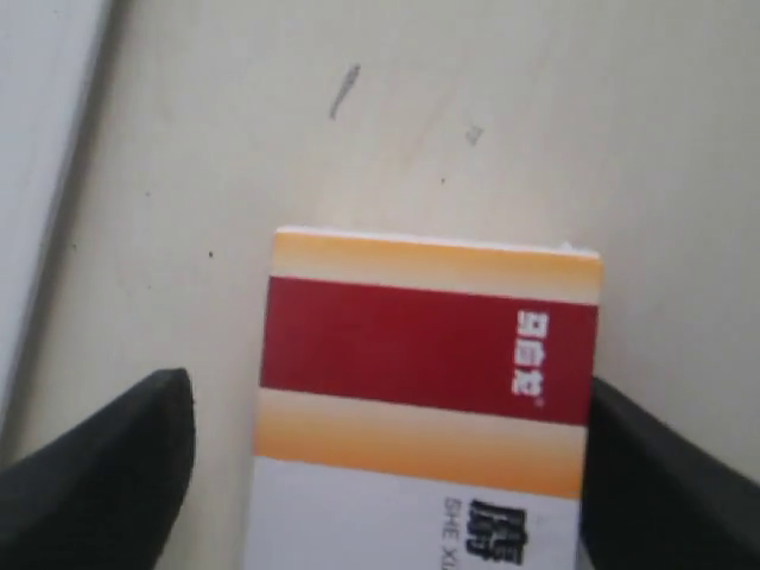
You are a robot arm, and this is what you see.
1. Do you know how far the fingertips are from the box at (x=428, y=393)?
I'd put it at 27 mm.
